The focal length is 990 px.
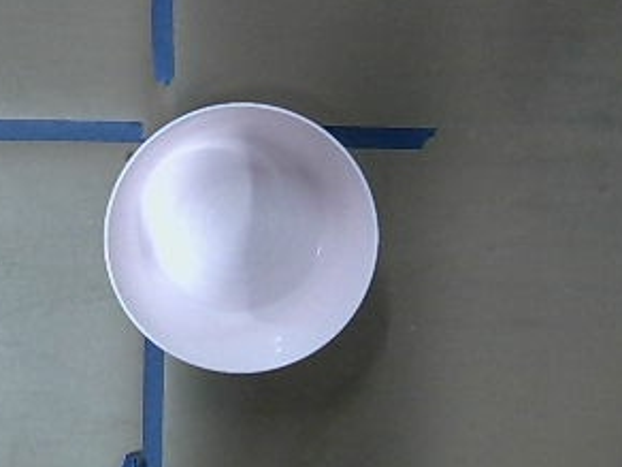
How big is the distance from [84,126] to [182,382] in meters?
0.135

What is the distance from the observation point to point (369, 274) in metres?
0.436

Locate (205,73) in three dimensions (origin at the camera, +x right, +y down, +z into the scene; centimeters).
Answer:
(-4.9, -7.5, 45.8)

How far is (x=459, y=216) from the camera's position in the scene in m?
0.485

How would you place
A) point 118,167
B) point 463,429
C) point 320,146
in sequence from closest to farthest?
1. point 320,146
2. point 118,167
3. point 463,429

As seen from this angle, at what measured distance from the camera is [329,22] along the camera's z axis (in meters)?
0.460

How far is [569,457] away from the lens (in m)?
0.515

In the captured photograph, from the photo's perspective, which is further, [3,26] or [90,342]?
[90,342]

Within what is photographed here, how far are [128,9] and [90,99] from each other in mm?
45

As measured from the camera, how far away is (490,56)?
0.472 metres

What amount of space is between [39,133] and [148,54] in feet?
0.208

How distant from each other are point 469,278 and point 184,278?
0.453 feet

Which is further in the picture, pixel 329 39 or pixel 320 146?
pixel 329 39

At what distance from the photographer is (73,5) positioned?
445 millimetres

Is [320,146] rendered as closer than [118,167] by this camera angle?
Yes

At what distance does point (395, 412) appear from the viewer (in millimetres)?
500

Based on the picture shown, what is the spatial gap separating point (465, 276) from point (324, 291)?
0.242ft

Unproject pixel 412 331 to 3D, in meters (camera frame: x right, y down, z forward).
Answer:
(0.049, 0.048, 0.493)

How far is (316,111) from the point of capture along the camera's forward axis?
1.534ft

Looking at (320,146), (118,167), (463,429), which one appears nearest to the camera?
(320,146)

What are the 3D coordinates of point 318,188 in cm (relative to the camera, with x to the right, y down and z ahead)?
(0.3, -2.1, 45.6)

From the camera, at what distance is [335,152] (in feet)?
1.409

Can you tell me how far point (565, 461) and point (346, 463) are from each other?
0.358 feet
